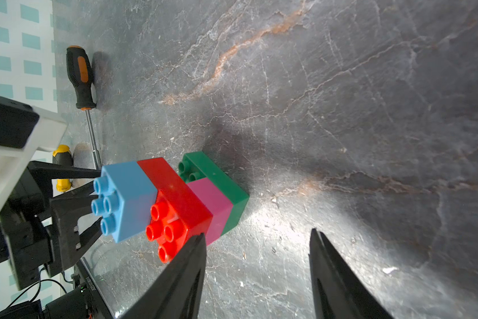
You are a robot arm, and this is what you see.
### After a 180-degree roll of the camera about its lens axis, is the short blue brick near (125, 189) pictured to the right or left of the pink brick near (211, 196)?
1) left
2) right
2

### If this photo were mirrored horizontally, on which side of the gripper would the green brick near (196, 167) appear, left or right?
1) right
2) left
1

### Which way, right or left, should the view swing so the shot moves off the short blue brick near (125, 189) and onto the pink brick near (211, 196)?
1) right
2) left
1

